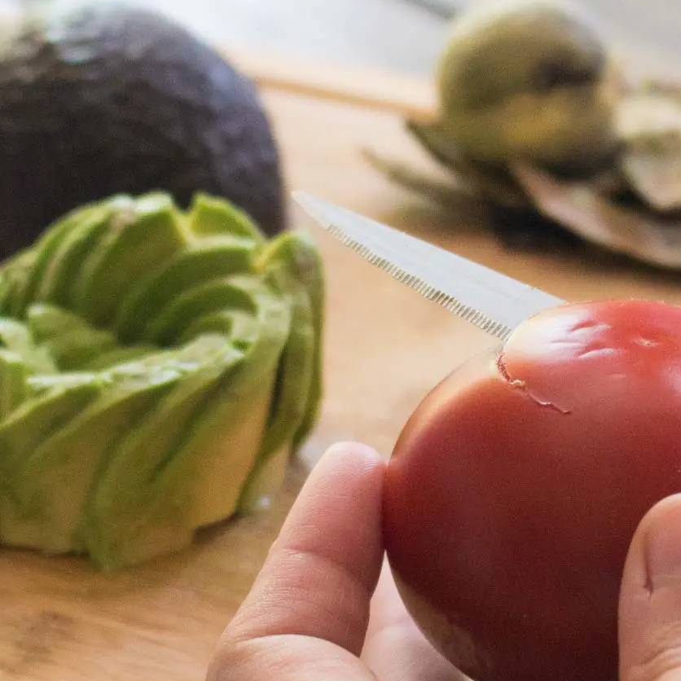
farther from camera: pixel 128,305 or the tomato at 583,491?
Pixel 128,305.

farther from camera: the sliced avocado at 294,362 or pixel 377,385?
Pixel 377,385.

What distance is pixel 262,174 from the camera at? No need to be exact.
Around 42 cm.

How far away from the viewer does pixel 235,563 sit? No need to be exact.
Around 34 cm.

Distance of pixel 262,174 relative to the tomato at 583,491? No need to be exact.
Around 21 cm.

